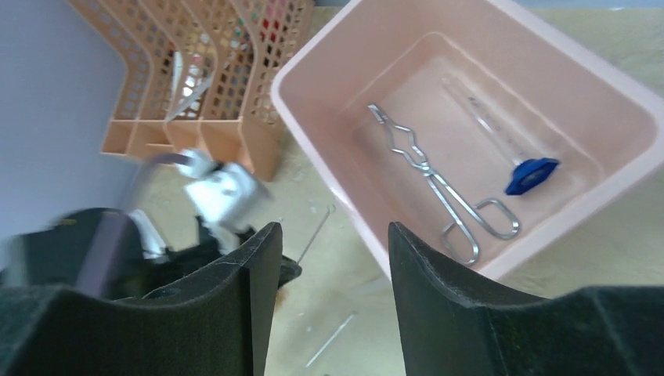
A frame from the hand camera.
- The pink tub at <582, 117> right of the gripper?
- yes
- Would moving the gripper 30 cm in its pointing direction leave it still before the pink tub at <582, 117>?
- no
